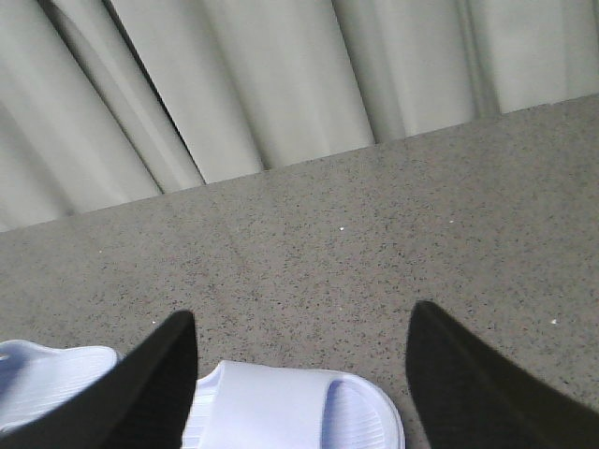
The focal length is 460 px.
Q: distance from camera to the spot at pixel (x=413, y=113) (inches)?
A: 24.4
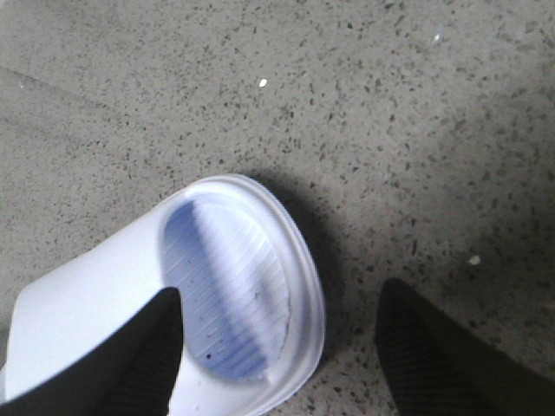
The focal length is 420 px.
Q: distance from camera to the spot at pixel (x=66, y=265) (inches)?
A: 7.7
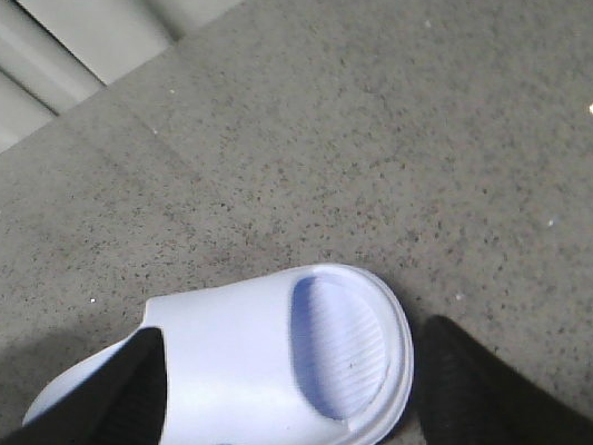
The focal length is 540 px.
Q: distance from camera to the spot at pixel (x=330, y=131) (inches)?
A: 14.7
